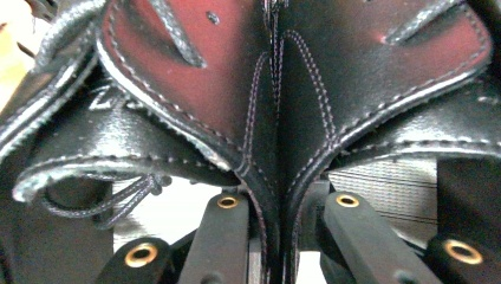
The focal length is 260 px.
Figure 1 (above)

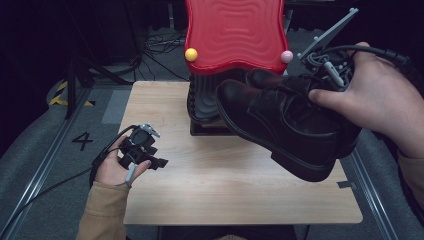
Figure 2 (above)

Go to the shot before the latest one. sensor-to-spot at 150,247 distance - 2.4 inches
